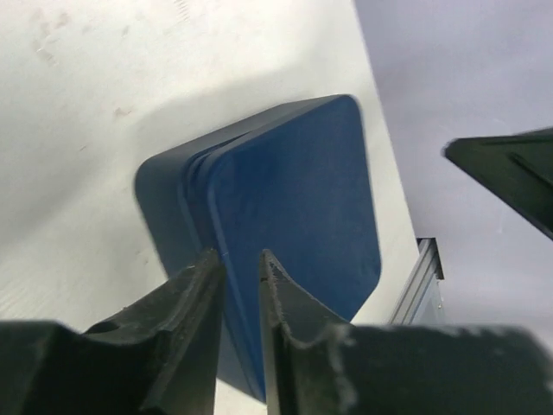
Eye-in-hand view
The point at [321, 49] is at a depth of 0.38 m.
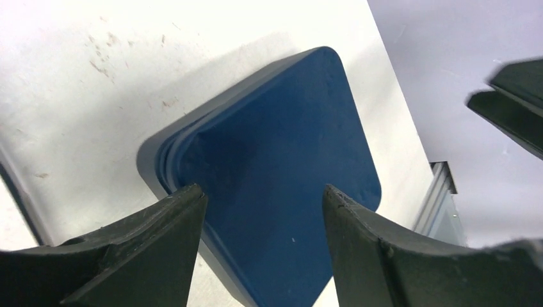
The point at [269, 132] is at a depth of 0.20 m.
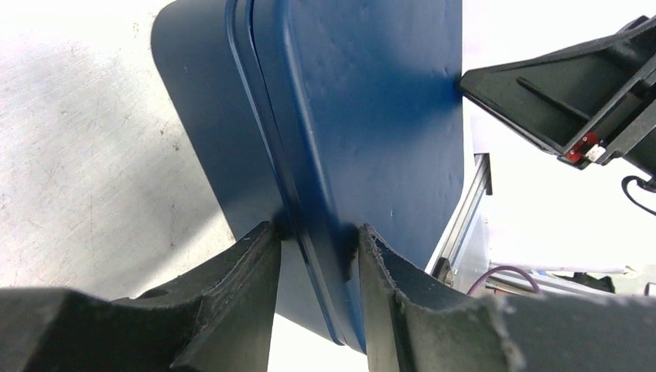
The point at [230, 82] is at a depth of 0.11 m.
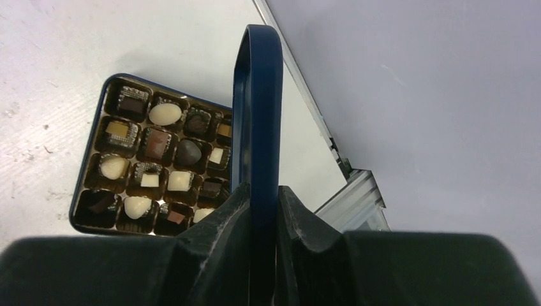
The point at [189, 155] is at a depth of 0.35 m.
